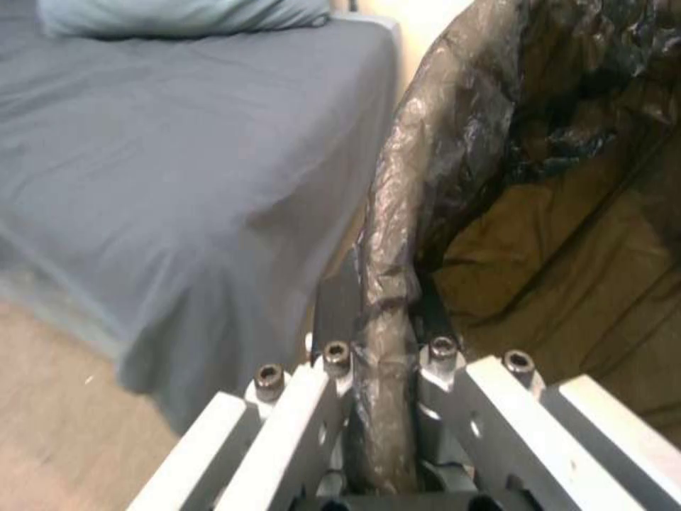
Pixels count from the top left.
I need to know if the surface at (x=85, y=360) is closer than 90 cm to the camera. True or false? True.
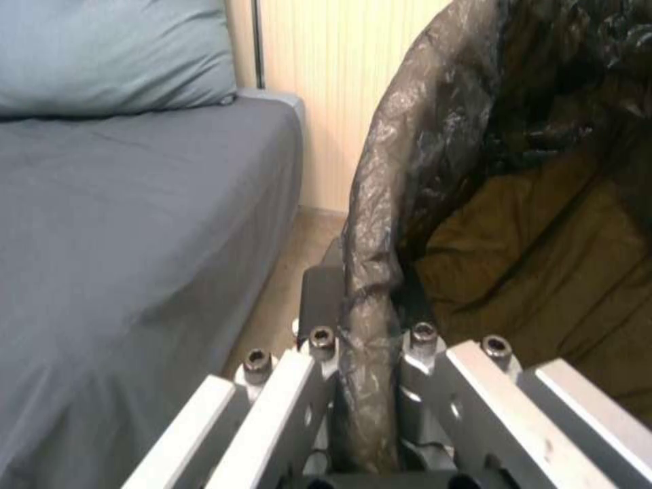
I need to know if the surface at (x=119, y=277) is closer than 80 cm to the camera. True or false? True.
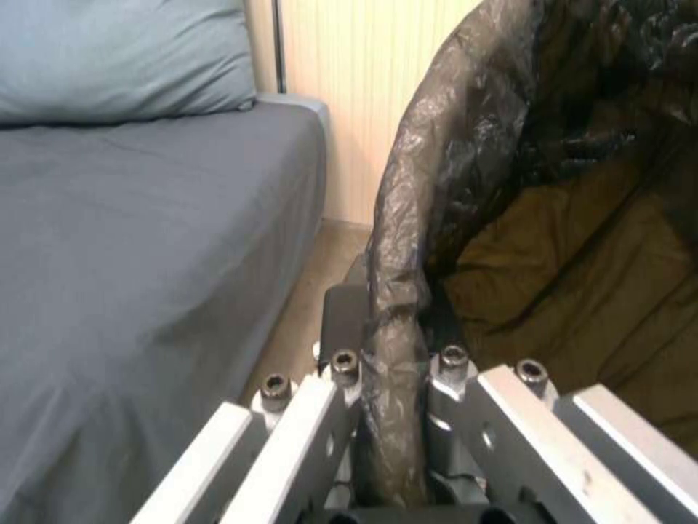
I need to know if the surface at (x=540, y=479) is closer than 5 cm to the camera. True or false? False.
